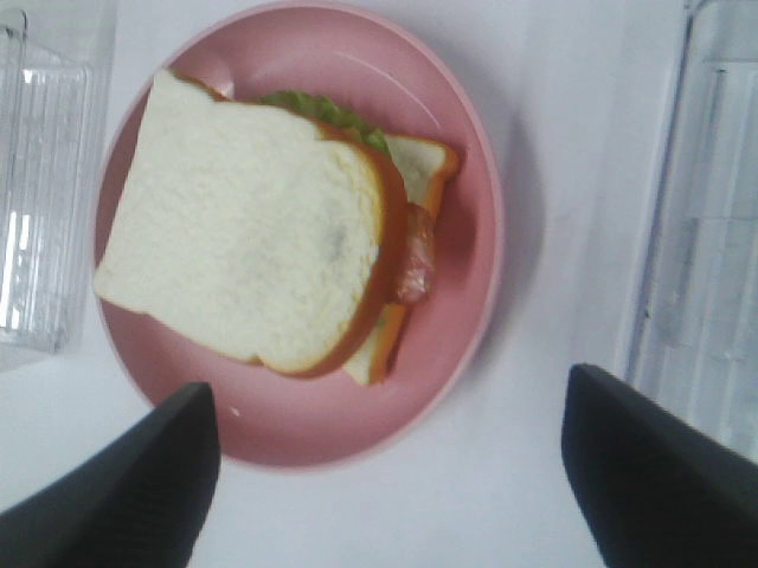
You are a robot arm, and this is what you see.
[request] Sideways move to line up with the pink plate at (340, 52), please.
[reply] Left: 1.4 centimetres
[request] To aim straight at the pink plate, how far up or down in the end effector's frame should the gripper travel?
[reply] Up: 6.5 centimetres
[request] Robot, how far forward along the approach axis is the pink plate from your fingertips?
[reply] 17.8 centimetres
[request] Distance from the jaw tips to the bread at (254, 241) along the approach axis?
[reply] 11.3 centimetres
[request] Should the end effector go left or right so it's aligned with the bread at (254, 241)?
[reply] Left
